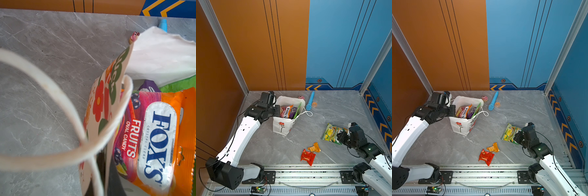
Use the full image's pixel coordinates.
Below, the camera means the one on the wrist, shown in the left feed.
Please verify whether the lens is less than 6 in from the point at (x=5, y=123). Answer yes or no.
no

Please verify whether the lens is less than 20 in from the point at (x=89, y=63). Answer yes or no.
yes

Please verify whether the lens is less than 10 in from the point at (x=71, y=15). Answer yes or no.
no

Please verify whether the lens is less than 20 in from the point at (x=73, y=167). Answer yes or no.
yes

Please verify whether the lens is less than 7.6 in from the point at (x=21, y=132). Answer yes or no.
no

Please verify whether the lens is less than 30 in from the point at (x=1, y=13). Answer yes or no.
yes

